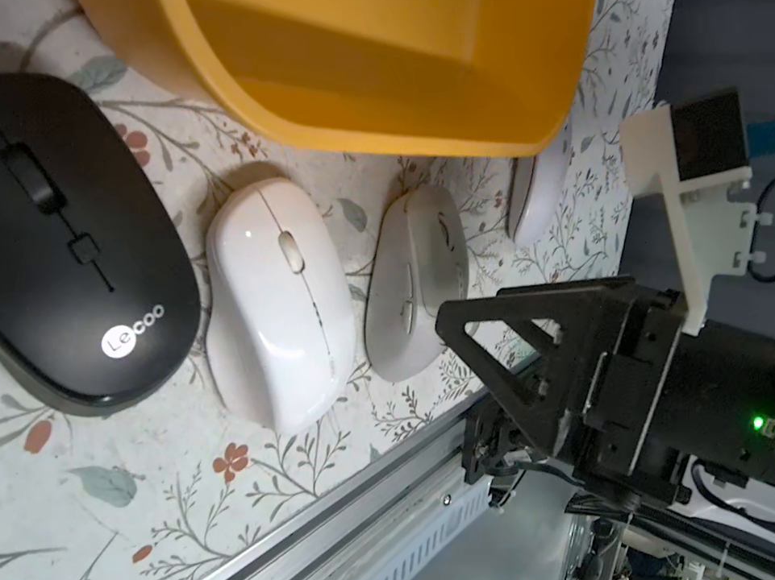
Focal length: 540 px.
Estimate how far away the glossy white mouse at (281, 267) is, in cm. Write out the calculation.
Actual span ≈ 9.9 cm
Edges: (281, 178), (281, 432)
Span in the image = 432 - 178 = 254 px
Distance from the camera = focal length · actual span / span in the image = 540 · 9.9 / 254 = 21.0 cm
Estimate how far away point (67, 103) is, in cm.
14.4
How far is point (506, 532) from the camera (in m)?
0.583
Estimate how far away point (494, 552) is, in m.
0.576
